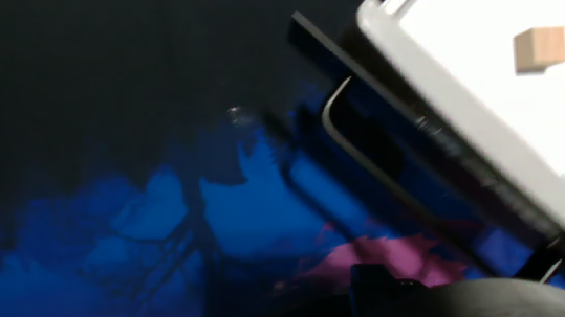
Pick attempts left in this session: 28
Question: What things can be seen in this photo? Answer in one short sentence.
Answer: There is a small light-brown block on a white surface with a rounded edge, a thin bent bar, and a dark backdrop with blue and pink patterns.

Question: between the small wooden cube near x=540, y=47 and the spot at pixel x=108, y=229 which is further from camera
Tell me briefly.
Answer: The farther one is the spot at pixel x=108, y=229.

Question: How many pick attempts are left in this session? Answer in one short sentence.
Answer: There are 28 pick attempts left in this session.

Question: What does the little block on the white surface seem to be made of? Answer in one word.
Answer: Wood

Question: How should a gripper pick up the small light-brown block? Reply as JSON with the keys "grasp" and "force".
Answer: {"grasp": "close the jaws on two opposite flat sides", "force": "gentle but firm"}

